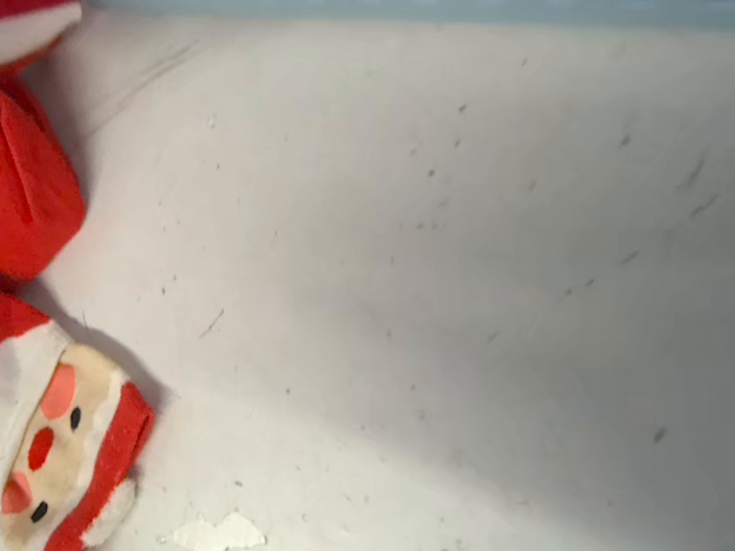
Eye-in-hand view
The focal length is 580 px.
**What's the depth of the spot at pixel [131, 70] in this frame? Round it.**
21 cm

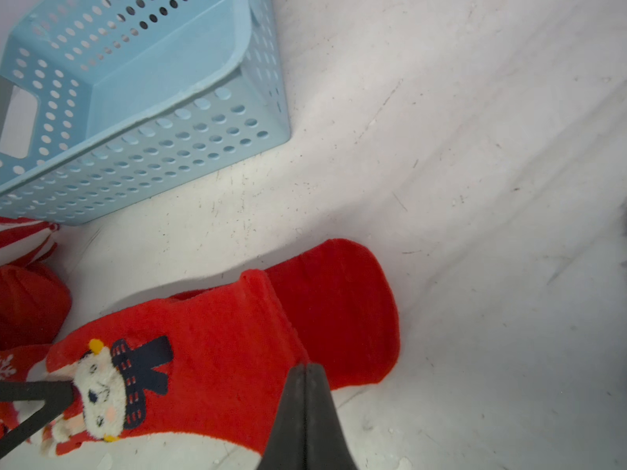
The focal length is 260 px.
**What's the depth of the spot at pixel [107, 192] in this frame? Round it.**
23 cm

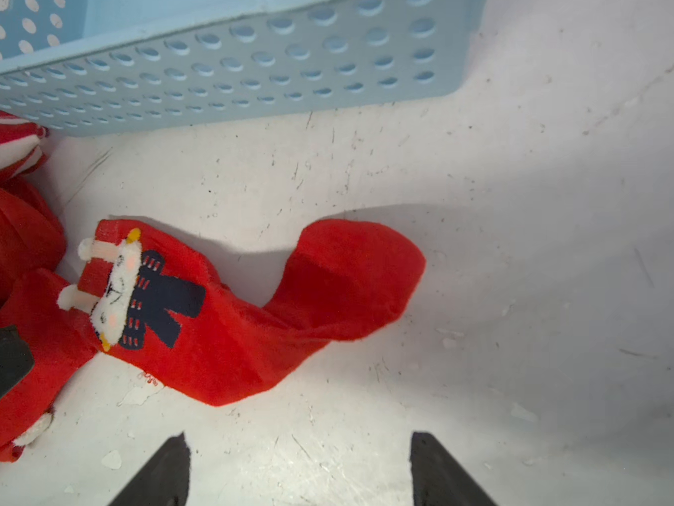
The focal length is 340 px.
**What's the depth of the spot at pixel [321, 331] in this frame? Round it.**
15 cm

